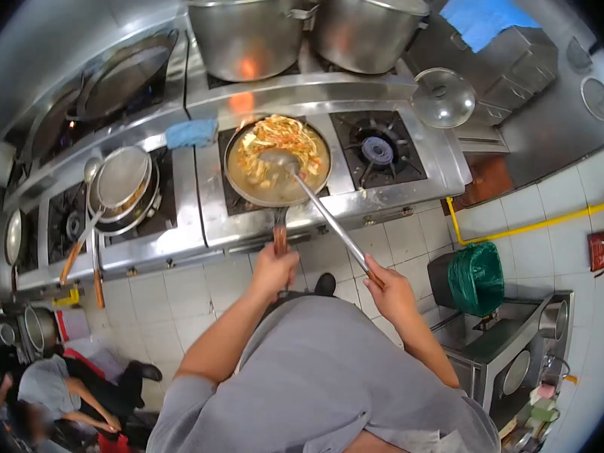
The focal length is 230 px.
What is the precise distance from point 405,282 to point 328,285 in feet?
3.357

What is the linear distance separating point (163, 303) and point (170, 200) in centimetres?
104.9

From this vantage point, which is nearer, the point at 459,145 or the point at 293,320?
the point at 293,320

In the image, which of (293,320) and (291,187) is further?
(291,187)

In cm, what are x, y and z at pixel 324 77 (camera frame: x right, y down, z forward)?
(8.4, -53.6, 71.4)

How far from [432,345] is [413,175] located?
0.577 meters

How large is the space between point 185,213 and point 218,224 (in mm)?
114

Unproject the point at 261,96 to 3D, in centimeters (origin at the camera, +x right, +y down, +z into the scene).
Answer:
(-15.1, -49.4, 77.8)

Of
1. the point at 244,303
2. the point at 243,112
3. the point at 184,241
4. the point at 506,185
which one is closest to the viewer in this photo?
the point at 244,303

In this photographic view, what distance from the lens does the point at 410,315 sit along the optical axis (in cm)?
38.3

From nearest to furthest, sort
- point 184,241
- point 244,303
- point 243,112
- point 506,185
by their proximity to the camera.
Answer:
point 244,303 → point 184,241 → point 243,112 → point 506,185

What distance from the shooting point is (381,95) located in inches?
31.79

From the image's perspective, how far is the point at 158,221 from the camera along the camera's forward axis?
639mm

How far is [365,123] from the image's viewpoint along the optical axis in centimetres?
77.2

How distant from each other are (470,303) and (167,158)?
5.517 ft

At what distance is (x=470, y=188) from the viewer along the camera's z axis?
1230 mm

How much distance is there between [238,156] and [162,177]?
287mm

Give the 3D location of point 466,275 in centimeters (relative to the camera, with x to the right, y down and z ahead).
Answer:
(96.3, 28.4, 108.7)

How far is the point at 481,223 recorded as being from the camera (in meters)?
1.238

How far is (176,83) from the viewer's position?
2.004 ft

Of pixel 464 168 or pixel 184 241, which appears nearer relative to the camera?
pixel 184 241

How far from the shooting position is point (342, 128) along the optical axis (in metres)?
0.749

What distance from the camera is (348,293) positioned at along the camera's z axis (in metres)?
1.324
